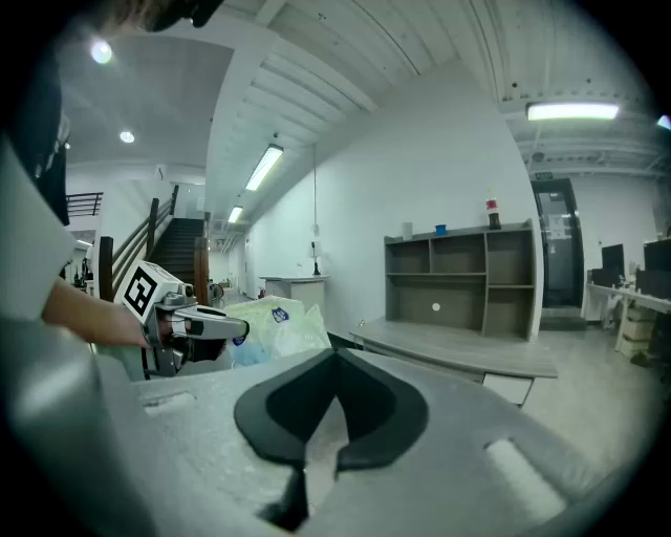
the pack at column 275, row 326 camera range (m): 0.20
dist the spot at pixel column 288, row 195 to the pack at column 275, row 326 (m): 2.72
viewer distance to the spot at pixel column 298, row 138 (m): 1.86
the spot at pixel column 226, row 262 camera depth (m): 4.60
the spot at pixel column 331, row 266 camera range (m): 1.70
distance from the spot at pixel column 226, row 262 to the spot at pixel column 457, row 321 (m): 5.77
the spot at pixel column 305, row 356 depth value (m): 0.10
